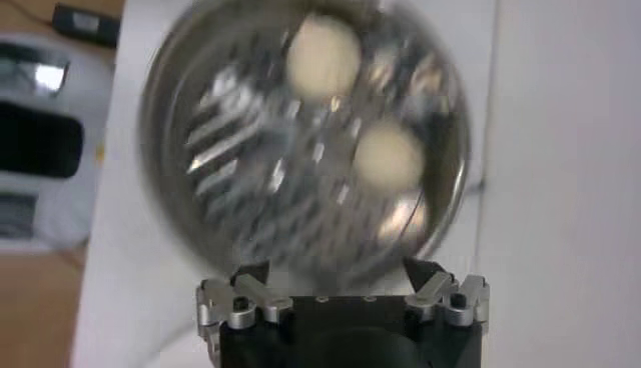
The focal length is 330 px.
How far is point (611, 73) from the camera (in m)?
0.62
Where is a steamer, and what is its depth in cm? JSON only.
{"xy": [179, 201], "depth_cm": 30.5}
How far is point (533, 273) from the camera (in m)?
0.58
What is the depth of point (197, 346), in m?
0.45
